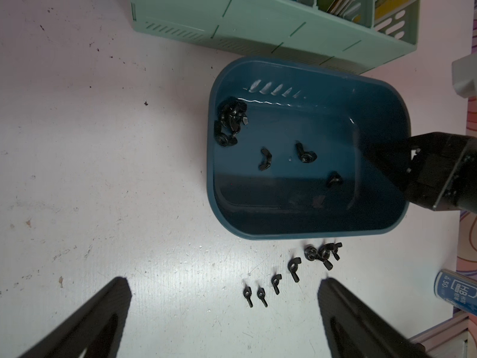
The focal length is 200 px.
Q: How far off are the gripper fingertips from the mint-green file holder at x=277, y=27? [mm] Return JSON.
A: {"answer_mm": 228}
